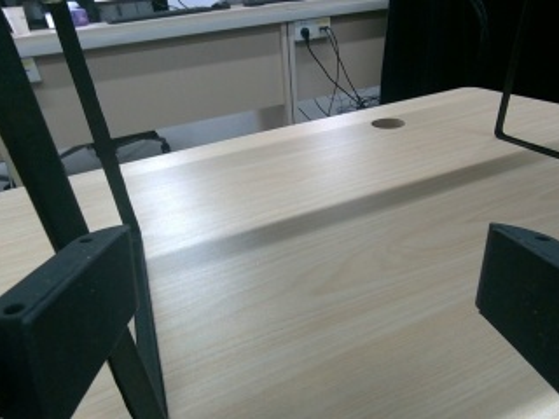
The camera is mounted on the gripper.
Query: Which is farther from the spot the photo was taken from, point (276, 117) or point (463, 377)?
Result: Point (276, 117)
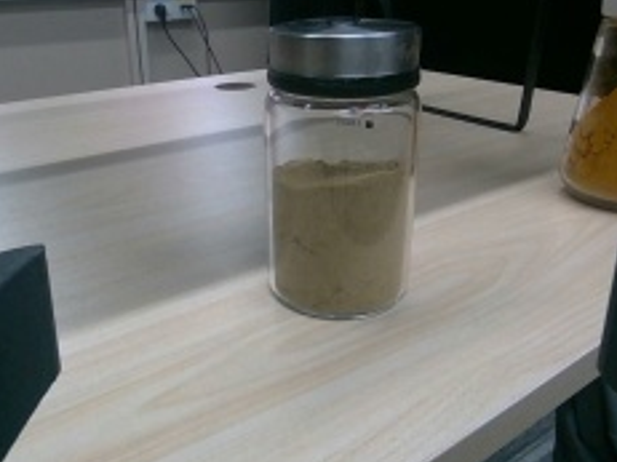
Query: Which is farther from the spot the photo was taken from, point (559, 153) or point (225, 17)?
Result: Point (225, 17)
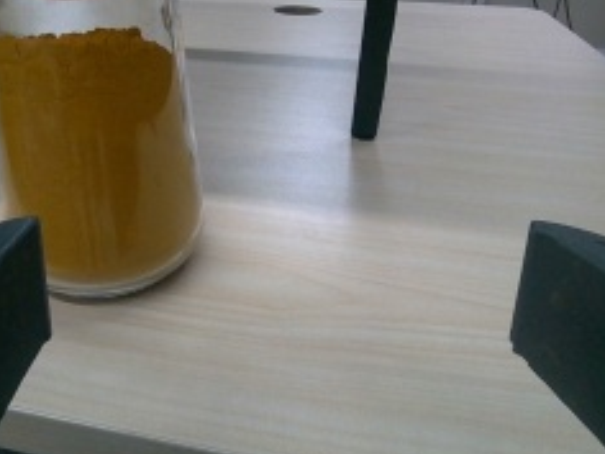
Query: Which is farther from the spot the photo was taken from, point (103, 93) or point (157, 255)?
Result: Point (157, 255)
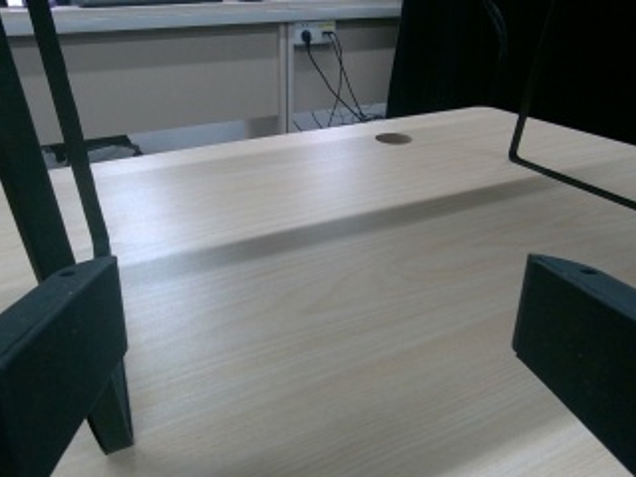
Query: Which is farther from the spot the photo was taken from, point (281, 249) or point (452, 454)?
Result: Point (281, 249)
